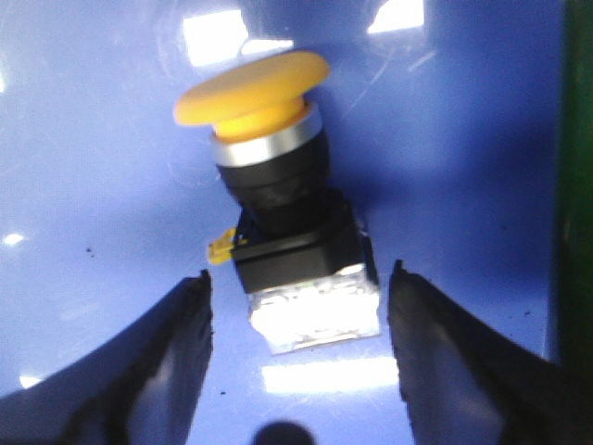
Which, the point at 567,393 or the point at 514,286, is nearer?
the point at 567,393

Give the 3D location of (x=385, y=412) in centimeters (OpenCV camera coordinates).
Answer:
(3.4, 8.0, 17.4)

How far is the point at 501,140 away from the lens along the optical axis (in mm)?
134

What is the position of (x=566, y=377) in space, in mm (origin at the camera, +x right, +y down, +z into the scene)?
(43, 28, 73)

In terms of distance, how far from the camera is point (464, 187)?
140 mm

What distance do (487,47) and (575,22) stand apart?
0.160 ft

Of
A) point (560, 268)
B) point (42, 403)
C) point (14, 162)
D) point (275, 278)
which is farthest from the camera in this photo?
point (14, 162)

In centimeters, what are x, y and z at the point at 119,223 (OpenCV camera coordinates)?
(-5.9, 0.7, 15.1)

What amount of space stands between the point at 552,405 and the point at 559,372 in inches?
0.48

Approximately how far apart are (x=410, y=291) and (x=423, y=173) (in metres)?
0.045

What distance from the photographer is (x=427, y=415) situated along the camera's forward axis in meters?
0.098

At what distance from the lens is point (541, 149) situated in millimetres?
134

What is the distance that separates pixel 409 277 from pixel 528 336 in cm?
7.5

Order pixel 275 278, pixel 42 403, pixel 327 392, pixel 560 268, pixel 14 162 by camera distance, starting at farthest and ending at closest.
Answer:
pixel 327 392 → pixel 14 162 → pixel 275 278 → pixel 560 268 → pixel 42 403

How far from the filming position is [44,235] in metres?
0.153

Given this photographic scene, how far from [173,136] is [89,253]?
0.172 feet

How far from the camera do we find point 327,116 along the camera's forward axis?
5.27 inches

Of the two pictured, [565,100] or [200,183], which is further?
[200,183]

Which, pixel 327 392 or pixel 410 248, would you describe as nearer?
pixel 410 248

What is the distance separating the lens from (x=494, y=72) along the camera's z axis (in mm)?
127

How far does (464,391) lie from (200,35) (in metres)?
0.108

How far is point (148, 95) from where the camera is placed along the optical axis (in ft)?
0.442

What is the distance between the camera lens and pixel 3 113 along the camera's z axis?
13.8 centimetres
